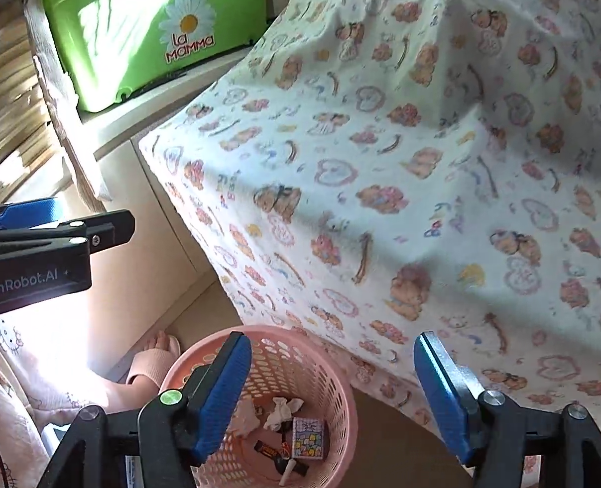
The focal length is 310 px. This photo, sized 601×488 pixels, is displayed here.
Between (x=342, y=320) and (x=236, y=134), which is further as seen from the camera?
(x=236, y=134)

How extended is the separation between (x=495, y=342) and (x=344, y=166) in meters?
0.165

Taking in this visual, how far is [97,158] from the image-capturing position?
14.23 inches

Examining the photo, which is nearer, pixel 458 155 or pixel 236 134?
pixel 458 155

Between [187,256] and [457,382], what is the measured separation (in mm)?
583

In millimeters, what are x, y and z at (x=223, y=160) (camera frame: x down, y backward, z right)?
(-72, -254, -68)

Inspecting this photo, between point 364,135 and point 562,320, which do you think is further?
point 364,135

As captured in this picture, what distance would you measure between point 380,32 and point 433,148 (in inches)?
6.52

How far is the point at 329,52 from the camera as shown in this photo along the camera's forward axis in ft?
1.031

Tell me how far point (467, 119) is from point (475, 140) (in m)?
0.044

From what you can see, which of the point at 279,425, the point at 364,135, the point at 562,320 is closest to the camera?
the point at 562,320

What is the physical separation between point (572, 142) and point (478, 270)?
21.1cm

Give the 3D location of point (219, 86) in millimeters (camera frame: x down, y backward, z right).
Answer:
(-210, -362, -113)

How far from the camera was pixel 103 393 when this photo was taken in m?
0.353

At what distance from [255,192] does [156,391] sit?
457 millimetres

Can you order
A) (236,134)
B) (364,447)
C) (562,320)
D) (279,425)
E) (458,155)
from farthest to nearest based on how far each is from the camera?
(279,425)
(364,447)
(236,134)
(458,155)
(562,320)

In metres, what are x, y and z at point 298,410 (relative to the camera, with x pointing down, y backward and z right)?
(0.294, -0.486, -0.010)

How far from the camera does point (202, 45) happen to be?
1.459 ft

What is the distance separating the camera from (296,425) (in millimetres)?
450

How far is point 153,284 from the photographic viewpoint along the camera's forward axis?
544 mm

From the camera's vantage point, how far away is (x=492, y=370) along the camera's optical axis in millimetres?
172

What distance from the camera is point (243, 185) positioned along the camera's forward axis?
22.9 centimetres

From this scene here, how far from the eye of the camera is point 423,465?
37.0 centimetres
